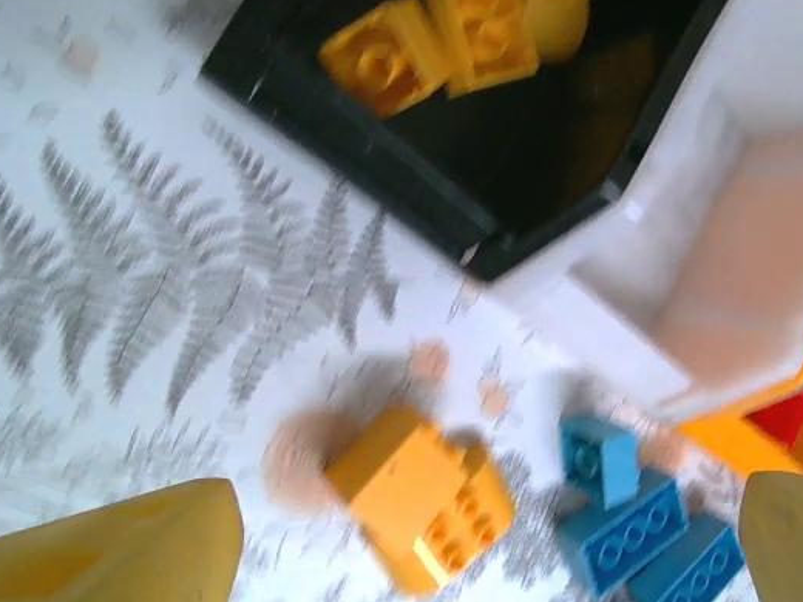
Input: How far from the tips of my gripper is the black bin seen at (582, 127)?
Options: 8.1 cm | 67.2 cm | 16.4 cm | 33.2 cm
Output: 16.4 cm
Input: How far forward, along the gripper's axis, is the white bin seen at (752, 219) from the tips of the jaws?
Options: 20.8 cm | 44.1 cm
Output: 20.8 cm
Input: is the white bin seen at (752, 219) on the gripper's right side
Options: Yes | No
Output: Yes
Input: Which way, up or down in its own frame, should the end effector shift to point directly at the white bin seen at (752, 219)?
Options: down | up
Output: down
